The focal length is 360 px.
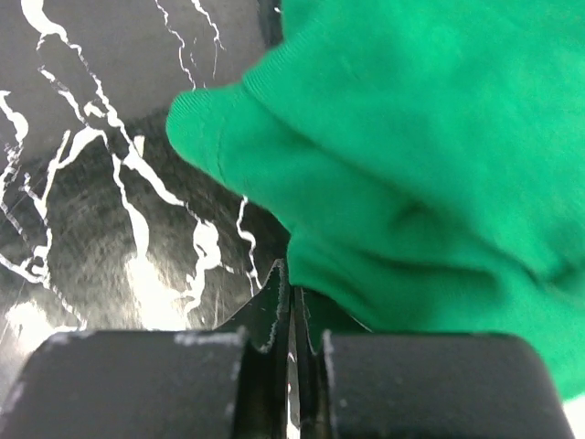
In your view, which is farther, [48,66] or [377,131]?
[48,66]

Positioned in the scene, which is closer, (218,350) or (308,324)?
(218,350)

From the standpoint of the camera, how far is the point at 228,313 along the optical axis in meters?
0.164

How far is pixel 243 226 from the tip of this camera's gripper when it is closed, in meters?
0.029

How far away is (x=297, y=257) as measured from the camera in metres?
0.121

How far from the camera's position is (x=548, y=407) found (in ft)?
0.100

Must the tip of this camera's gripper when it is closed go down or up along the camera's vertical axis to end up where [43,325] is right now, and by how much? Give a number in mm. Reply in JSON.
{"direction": "down", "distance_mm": 25}

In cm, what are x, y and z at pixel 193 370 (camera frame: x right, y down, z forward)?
(-0.9, 1.3, 3.2)

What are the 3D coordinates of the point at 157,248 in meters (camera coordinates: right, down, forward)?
(-0.060, 0.011, 0.154)

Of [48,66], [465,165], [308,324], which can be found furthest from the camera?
[48,66]

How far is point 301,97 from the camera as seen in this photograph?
0.115 metres

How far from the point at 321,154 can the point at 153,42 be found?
0.083 meters

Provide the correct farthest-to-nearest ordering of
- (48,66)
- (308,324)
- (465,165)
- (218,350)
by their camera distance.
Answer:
(48,66) > (465,165) > (308,324) > (218,350)

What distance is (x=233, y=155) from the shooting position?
119 millimetres

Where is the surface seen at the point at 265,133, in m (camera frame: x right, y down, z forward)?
(-0.010, -0.030, 0.118)

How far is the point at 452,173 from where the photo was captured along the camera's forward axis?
10.5 centimetres

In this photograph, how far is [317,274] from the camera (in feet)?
0.382

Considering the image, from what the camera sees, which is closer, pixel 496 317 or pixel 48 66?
pixel 496 317

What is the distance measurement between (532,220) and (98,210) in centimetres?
15.8

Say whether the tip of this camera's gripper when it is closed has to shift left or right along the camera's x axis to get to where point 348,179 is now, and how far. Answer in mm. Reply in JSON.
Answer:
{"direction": "right", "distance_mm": 18}

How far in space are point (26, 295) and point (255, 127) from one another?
0.409 ft

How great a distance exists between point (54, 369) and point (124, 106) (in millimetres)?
132

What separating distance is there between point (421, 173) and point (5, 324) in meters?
0.180

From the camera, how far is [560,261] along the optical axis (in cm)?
10.2

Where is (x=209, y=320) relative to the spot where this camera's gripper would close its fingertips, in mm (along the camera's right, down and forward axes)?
(-38, 25, 15)

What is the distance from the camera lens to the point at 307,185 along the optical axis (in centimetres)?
11.3

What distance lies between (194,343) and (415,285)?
0.088 meters
